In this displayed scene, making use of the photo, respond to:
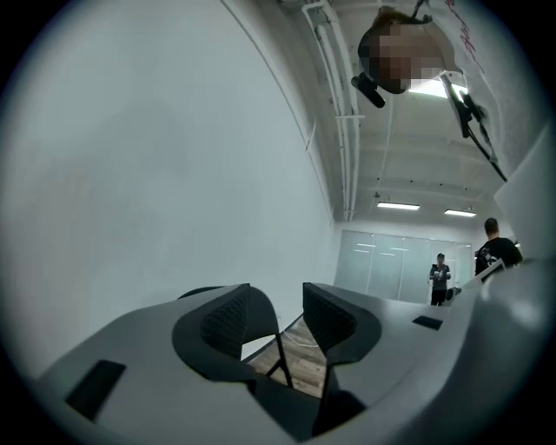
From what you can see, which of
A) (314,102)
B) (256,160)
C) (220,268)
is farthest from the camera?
(314,102)

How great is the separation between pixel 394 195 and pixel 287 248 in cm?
383.3

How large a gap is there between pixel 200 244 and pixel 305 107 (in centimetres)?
171.7

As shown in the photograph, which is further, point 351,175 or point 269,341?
point 351,175

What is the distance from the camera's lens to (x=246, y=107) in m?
0.515

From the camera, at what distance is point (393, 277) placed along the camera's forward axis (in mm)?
2784

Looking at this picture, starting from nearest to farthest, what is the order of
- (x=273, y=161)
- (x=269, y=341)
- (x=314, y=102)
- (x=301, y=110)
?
(x=273, y=161), (x=269, y=341), (x=301, y=110), (x=314, y=102)

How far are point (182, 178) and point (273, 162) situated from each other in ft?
1.819

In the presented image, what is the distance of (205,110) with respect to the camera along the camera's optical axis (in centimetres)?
35.4

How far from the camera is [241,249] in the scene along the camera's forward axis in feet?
1.996

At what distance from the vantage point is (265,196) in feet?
2.417

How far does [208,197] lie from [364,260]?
4187mm

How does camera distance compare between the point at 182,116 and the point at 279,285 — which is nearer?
the point at 182,116

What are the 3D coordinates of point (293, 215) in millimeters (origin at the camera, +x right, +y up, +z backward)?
(133, 45, -1079)

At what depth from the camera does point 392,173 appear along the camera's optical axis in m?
2.564

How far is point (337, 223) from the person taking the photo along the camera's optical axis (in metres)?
3.880

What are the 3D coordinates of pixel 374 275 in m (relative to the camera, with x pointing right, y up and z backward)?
(2.771, -1.553, -3.066)

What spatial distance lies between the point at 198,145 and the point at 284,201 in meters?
0.662

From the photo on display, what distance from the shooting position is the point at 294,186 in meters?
1.050

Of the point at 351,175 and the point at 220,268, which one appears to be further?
the point at 351,175

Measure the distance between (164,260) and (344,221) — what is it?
428.3 cm

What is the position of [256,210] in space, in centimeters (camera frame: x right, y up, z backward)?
(-10.7, 5.6, -68.0)

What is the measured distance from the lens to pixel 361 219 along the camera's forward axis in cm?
360.3
